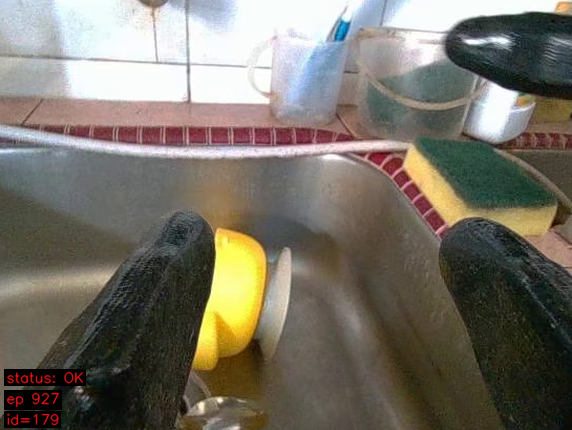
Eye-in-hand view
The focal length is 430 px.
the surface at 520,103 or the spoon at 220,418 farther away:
the surface at 520,103
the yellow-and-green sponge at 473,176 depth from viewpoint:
0.290 m
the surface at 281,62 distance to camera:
0.370 m
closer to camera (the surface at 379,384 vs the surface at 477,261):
the surface at 477,261
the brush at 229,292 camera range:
0.311 m
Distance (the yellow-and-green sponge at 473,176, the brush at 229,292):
0.192 m
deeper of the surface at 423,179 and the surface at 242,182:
the surface at 242,182
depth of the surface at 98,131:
0.352 m
